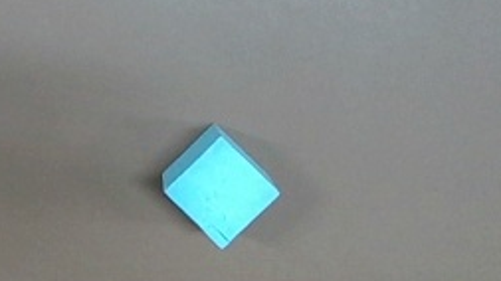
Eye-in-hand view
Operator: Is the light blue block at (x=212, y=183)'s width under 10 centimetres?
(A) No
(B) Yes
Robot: (B) Yes
